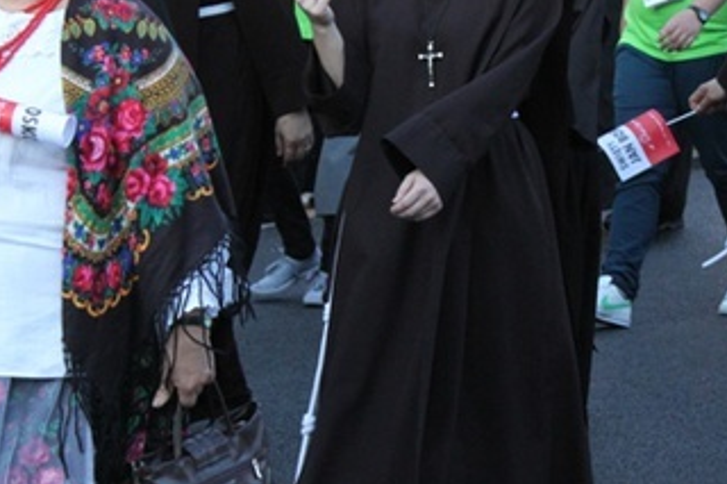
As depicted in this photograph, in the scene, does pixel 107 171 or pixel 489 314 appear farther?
pixel 489 314

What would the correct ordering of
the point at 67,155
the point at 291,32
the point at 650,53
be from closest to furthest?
the point at 67,155 < the point at 291,32 < the point at 650,53

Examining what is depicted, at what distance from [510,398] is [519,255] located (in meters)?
0.34

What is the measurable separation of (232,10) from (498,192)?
141 inches

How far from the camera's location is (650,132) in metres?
14.3

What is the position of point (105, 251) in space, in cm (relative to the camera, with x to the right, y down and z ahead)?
(-48, 2, 856)

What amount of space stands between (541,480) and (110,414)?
7.94 ft

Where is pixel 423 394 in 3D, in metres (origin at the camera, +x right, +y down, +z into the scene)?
(0.14, 0.35, 10.55)

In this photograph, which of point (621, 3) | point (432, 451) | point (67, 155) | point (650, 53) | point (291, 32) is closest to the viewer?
point (67, 155)

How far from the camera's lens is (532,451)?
1090 centimetres

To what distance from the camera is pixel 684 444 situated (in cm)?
1414

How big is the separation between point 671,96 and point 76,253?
8.80 metres

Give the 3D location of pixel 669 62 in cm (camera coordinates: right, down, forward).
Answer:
(113, -66, 1701)

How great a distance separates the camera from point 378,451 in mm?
10553

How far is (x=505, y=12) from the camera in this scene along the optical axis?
10.7 meters

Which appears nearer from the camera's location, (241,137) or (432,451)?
(432,451)

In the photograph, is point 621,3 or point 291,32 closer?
point 291,32

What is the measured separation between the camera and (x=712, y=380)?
15.6m

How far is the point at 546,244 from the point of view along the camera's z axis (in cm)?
1092

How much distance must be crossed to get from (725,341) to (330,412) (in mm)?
6232

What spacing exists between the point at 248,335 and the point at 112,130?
829cm

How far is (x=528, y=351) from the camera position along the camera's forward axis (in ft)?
35.8

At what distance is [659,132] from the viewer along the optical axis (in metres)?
14.3
